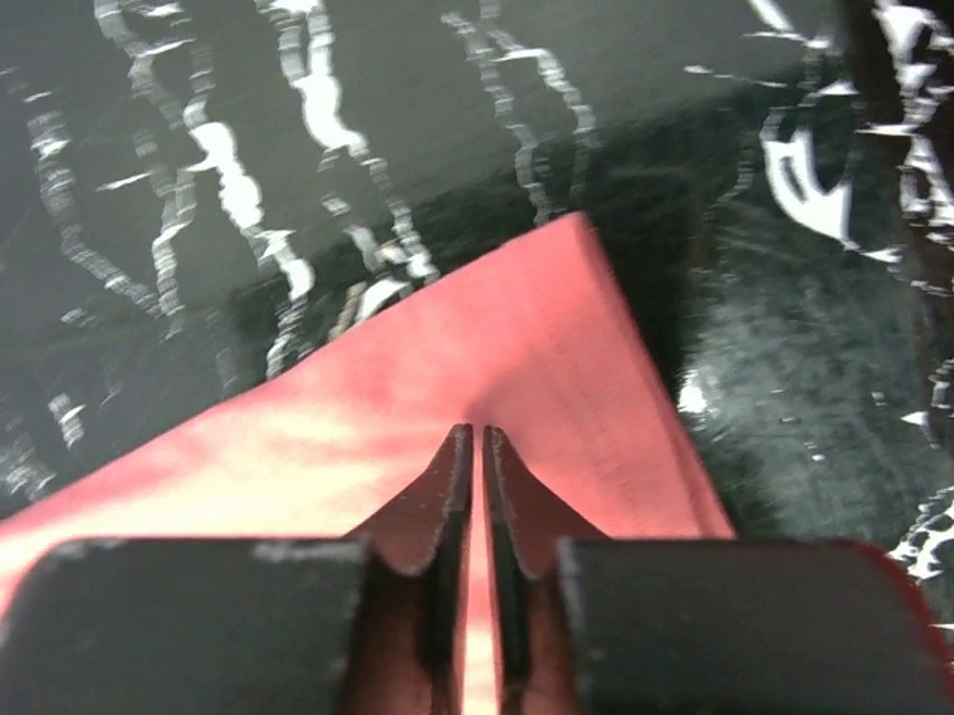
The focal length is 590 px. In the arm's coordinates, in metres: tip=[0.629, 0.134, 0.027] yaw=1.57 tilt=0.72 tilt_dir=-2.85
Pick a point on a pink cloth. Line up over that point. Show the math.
Pink cloth: at (525, 346)
Spot straight below the gripper: (483, 431)
Gap right in the picture ≈ 0.012 m
Gap up in the picture ≈ 0.023 m
Picture right, in the arm's axes = (cos(yaw), sin(yaw)) = (cos(1.57), sin(1.57)) = (0.001, 1.000)
Picture up, in the arm's axes = (-sin(yaw), cos(yaw)) = (-1.000, 0.001)
Move = gap right × picture right + gap up × picture up = 0.012 × (0.001, 1.000) + 0.023 × (-1.000, 0.001) = (-0.023, 0.012) m
Goal = tip + move = (0.629, 0.134) + (-0.023, 0.012) = (0.606, 0.146) m
Distance to move = √((-0.023)² + 0.012²) = 0.026 m
Already lined up (within 0.02 m)? 0.026 ≥ 0.02, so no
